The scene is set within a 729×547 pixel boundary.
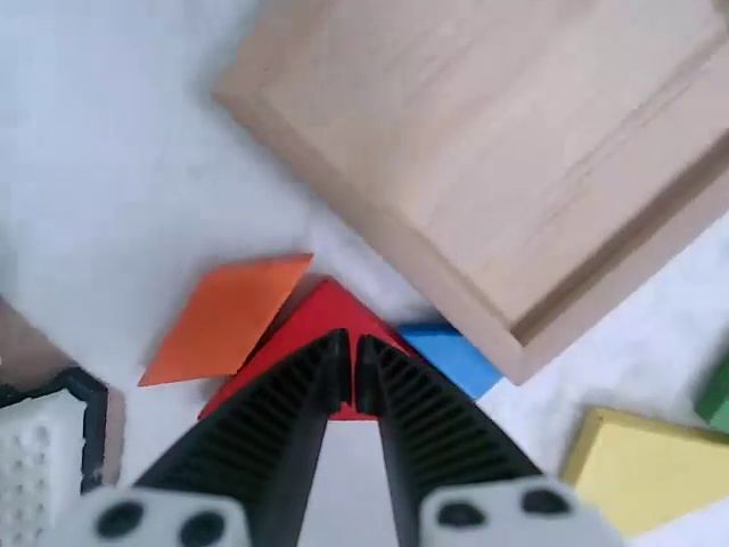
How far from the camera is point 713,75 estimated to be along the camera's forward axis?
14.3cm

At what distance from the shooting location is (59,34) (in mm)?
147

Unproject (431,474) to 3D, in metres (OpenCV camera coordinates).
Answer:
(0.009, 0.033, 0.086)

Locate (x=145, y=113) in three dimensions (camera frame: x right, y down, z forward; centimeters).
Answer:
(-6.9, -4.8, 15.4)

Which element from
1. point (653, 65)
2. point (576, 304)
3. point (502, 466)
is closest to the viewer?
point (502, 466)

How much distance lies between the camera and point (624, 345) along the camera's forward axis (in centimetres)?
17.1

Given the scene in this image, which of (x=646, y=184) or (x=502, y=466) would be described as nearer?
(x=502, y=466)

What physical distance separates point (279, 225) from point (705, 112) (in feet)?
0.424

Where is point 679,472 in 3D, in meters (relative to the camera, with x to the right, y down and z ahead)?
(0.104, 0.068, 0.177)

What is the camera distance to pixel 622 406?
178 millimetres

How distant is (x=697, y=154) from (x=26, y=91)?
199 mm

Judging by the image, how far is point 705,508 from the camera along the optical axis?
19.0 cm

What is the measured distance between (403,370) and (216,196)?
0.282 feet

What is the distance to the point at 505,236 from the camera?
16.1 centimetres

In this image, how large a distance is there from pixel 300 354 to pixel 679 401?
0.136m

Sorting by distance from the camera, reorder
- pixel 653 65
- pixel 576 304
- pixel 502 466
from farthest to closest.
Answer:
pixel 576 304, pixel 653 65, pixel 502 466

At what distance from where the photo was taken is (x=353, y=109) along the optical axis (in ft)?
0.494

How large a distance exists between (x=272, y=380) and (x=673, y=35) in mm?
139

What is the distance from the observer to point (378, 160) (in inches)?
6.09

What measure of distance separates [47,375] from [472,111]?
0.561ft

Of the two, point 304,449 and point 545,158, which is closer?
point 304,449

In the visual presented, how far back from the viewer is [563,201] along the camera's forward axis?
0.513 feet

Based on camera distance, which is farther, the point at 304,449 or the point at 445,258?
the point at 445,258
